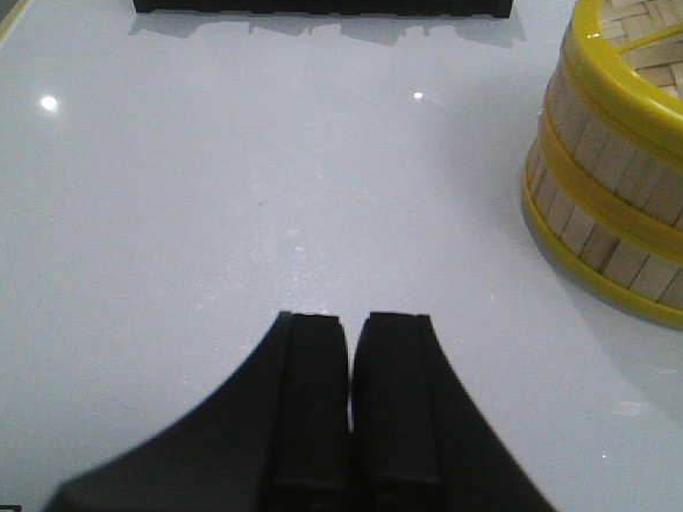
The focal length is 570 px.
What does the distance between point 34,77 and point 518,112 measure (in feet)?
1.467

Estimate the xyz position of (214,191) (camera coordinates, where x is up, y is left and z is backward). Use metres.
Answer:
(0.050, 0.097, -0.439)

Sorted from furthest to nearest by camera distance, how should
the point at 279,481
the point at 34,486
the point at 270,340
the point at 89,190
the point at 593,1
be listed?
the point at 89,190 → the point at 593,1 → the point at 34,486 → the point at 270,340 → the point at 279,481

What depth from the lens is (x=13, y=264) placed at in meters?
0.395

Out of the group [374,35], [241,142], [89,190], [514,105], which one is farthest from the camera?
[374,35]

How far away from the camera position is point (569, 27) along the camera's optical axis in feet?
1.136

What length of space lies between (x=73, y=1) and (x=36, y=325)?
0.423 m

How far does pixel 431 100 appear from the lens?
514 millimetres

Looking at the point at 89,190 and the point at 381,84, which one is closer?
the point at 89,190

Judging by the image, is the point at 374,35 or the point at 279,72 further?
the point at 374,35

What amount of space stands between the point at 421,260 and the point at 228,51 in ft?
1.023

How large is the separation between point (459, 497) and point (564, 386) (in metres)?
0.298

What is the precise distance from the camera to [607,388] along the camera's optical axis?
13.34 inches

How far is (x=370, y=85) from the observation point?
1.732 feet

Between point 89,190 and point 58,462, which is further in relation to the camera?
point 89,190

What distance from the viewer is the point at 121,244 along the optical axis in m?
0.406

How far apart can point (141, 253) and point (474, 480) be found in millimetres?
364

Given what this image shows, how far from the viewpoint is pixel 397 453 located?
7.7 centimetres

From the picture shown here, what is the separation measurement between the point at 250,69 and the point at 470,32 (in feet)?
0.764

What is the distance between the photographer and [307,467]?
7.5 cm

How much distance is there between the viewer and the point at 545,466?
311 millimetres

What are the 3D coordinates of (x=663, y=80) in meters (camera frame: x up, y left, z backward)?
(0.092, -0.170, -0.295)

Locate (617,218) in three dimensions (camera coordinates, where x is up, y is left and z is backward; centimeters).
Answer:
(2.2, -16.3, -33.6)
